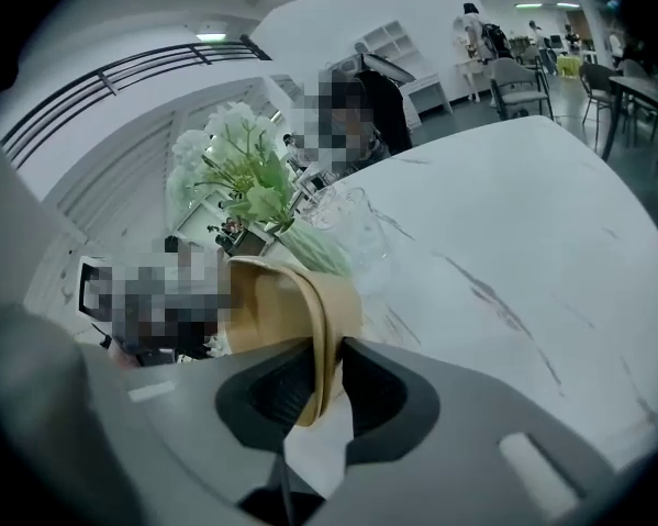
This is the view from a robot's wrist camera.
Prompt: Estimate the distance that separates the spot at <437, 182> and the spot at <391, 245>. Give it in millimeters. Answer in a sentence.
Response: From the spot at <437, 182> to the spot at <391, 245> it is 158 mm.

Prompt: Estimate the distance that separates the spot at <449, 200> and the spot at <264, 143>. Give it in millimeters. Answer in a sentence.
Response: From the spot at <449, 200> to the spot at <264, 143> it is 277 mm.

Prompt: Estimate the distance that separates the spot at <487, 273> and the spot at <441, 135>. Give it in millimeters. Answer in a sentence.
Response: From the spot at <487, 273> to the spot at <441, 135> it is 2669 mm.

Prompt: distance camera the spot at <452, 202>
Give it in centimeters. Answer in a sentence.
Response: The spot at <452, 202> has a depth from the camera of 21.2 cm.

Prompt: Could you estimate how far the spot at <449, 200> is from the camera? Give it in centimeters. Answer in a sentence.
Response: In this image, the depth of the spot at <449, 200> is roughly 21.7 cm.

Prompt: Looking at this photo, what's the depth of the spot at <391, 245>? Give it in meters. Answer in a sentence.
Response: Along the camera's viewing axis, the spot at <391, 245> is 0.247 m out.

